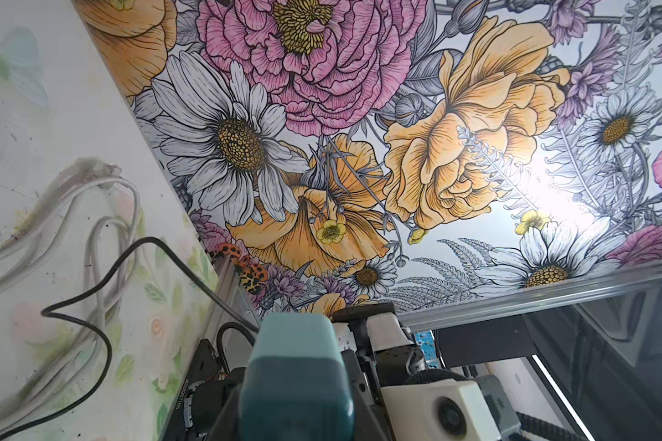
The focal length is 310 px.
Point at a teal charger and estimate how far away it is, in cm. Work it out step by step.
Position in the image: (295, 396)
Edges: (239, 412), (353, 412)
Apparent span = 353 − 239 = 114 px
Physical span ≈ 2.5 cm
Depth = focal length × physical span ÷ apparent span = 310 × 2.5 ÷ 114 = 6.8 cm
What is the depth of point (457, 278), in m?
0.712
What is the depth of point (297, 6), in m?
0.479
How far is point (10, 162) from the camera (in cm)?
29.6
